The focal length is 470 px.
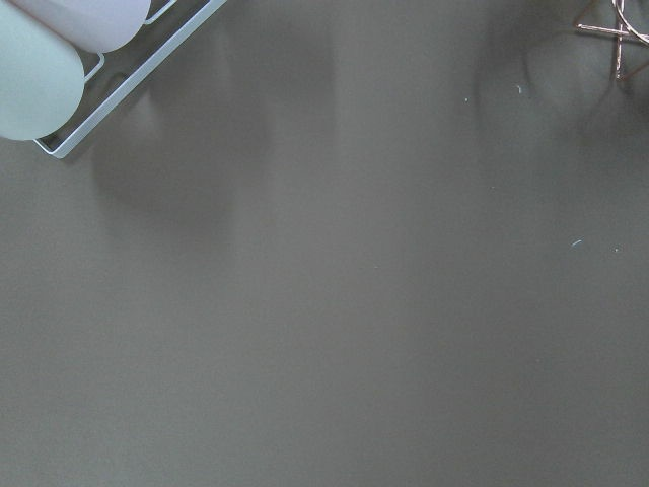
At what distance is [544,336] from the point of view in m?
0.381

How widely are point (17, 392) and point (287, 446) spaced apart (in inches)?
8.49

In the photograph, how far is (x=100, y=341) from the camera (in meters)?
0.373

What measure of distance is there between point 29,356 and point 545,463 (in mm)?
416

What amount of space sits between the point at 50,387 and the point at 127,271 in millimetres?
107

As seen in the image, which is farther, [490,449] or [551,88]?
[551,88]

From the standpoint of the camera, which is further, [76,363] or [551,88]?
[551,88]

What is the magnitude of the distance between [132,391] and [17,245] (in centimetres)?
14.9

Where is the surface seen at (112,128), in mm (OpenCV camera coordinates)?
(-175, -97, 387)

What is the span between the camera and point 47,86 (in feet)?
0.917

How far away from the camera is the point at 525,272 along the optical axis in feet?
1.262

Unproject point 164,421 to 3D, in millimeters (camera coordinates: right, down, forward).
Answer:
(-125, 137, 369)

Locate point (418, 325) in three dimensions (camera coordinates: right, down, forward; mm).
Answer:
(75, 63, 379)

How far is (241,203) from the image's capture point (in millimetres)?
384

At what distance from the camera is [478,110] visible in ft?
1.296

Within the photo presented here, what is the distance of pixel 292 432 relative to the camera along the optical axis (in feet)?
1.214

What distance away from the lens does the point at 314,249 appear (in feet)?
1.255

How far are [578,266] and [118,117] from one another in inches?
15.64

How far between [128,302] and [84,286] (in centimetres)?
3.7

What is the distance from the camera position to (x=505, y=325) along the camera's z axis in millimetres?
381
